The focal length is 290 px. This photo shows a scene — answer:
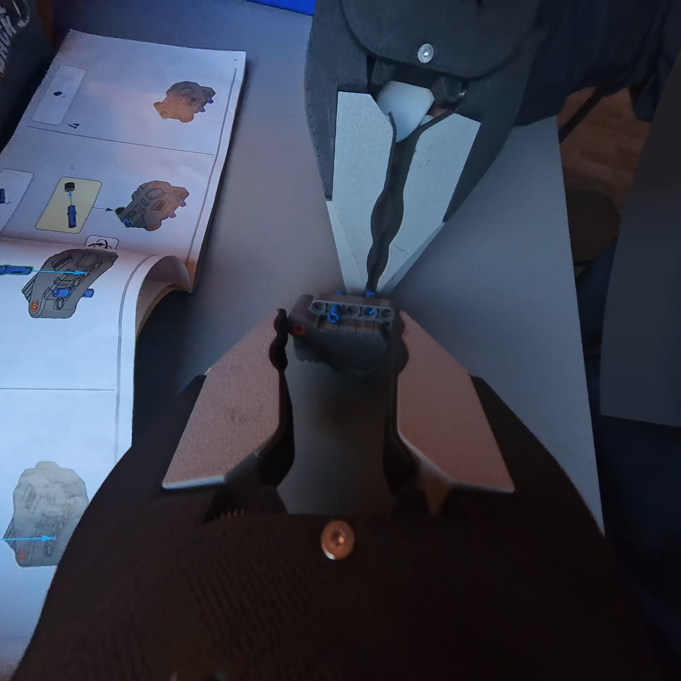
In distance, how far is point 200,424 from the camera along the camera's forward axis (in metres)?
0.07

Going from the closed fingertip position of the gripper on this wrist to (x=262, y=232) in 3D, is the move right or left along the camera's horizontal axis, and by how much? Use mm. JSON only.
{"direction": "left", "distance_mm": 49}

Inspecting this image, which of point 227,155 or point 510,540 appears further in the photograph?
point 227,155

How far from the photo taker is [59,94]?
0.627 feet

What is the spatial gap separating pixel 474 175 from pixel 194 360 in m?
0.17

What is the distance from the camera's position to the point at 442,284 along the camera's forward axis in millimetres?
189

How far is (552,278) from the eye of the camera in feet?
0.66

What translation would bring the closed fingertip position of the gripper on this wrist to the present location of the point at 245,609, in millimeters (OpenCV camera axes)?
(-14, 55, -110)

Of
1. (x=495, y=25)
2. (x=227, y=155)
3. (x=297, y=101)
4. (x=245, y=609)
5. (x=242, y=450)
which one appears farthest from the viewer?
(x=297, y=101)

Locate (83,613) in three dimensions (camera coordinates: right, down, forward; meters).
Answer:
(-0.040, 0.043, 0.045)

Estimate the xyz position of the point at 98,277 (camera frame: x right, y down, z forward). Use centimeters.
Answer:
(-9.8, -2.5, 11.6)

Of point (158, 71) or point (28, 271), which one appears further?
point (158, 71)

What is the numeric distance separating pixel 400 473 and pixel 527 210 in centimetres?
23.4

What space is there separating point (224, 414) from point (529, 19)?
6.83 inches

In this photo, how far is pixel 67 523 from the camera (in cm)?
11.1

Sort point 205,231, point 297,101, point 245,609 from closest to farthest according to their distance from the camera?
point 245,609
point 205,231
point 297,101

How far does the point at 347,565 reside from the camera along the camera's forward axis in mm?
47

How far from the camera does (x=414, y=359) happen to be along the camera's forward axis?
9.9cm

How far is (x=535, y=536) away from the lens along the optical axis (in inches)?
2.11

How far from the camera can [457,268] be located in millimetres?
194

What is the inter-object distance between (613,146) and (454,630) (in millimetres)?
2169

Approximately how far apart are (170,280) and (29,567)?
0.13m

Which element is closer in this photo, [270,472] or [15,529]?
[270,472]

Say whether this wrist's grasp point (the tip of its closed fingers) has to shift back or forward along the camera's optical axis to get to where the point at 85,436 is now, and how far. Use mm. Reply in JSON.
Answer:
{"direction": "back", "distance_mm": 42}

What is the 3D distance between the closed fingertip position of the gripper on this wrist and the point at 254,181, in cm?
11.6

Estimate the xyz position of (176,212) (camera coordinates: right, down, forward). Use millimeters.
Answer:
(-101, -78, 176)

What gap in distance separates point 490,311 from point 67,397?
22.2 cm
